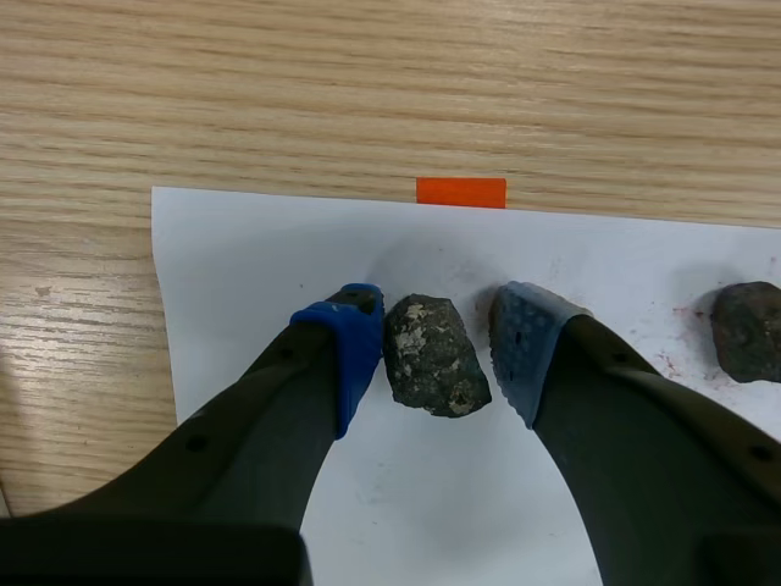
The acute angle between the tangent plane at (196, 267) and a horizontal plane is 1 degree.
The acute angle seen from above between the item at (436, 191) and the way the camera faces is 88 degrees.
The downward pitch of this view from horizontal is 69 degrees.
